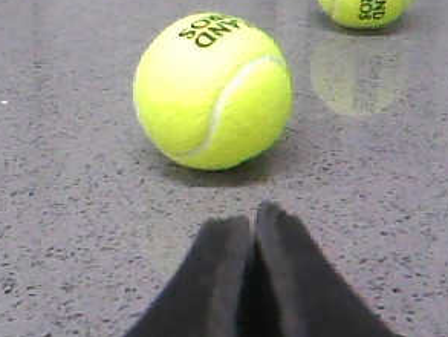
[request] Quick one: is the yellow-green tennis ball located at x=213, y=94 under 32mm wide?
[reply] no
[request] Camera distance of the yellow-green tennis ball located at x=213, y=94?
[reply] 29.9cm
